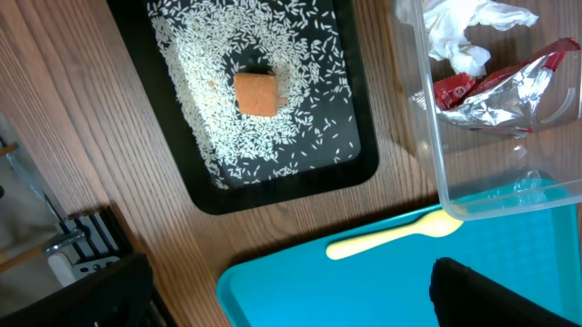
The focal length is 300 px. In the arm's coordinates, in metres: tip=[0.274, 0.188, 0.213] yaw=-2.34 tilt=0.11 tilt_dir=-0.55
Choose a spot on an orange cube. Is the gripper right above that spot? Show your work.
Orange cube: pixel (255, 85)
Where the gripper would land: (296, 124)
Error right in the image ≈ -0.036 m
Error up in the image ≈ 0.040 m
Image right, in the arm's axes = (cos(yaw), sin(yaw)) = (cos(-2.34), sin(-2.34)) = (-0.696, -0.718)
Image up, in the arm's axes = (-sin(yaw), cos(yaw)) = (0.718, -0.696)
Move = error right * image right + error up * image up = -0.036 * (-0.696, -0.718) + 0.040 * (0.718, -0.696) = (0.054, -0.002) m
Target = tip + move = (0.274, 0.188) + (0.054, -0.002) = (0.328, 0.186) m
Distance to move = sqrt(0.054^2 + (-0.002)^2) = 0.054 m
Lined up (within 0.02 m)? 0.054 >= 0.02, so no
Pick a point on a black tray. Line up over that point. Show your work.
Black tray: pixel (216, 201)
Where the gripper would land: (296, 124)
Error right in the image ≈ -0.083 m
Error up in the image ≈ -0.081 m
Image right, in the arm's axes = (cos(yaw), sin(yaw)) = (cos(-2.34), sin(-2.34)) = (-0.696, -0.718)
Image up, in the arm's axes = (-sin(yaw), cos(yaw)) = (0.718, -0.696)
Move = error right * image right + error up * image up = -0.083 * (-0.696, -0.718) + (-0.081) * (0.718, -0.696) = (0.000, 0.116) m
Target = tip + move = (0.274, 0.188) + (0.000, 0.116) = (0.274, 0.304) m
Distance to move = sqrt(0.000^2 + 0.116^2) = 0.116 m
Lined up to begin with (within 0.02 m)? 0.116 >= 0.02, so no
